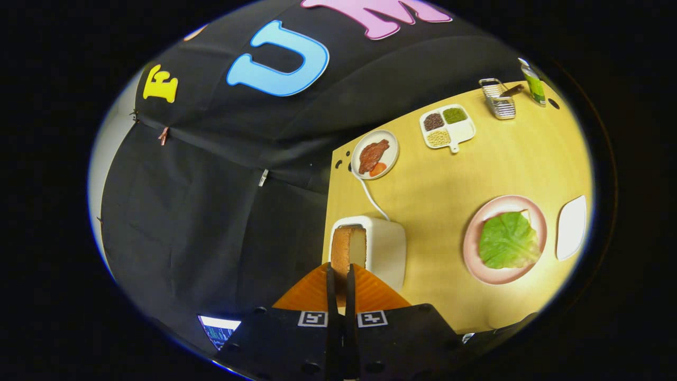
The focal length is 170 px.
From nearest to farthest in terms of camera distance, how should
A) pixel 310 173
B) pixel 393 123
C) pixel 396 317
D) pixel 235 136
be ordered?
pixel 396 317, pixel 393 123, pixel 235 136, pixel 310 173

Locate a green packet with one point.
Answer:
(534, 84)

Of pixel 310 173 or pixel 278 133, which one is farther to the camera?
pixel 310 173

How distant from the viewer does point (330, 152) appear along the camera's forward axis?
2.925ft

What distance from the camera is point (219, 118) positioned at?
0.560m

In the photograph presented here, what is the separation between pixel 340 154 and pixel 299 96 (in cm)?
36.6

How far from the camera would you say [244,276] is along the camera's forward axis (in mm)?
677

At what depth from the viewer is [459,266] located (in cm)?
29.6

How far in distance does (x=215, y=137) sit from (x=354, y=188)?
0.784m

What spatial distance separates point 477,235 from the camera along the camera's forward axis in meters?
0.275

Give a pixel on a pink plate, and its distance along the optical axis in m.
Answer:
[476,259], 0.258 m

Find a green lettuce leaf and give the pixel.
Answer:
[508, 241]

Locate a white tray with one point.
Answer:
(572,227)

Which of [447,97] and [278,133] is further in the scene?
[278,133]

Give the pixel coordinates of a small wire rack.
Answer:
(498, 100)

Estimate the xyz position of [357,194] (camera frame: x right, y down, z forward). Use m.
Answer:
(0.052, -0.012, 0.620)

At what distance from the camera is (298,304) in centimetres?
7.7

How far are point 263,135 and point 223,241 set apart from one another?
62.0 cm

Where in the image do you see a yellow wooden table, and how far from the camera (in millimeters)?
(444, 201), 377 millimeters

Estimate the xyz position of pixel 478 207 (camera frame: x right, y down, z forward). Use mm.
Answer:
(304, 27, 304)

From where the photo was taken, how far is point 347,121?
65.2cm

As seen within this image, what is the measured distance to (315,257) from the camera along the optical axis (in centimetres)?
96.6

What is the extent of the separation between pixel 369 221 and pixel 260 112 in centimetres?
64.3
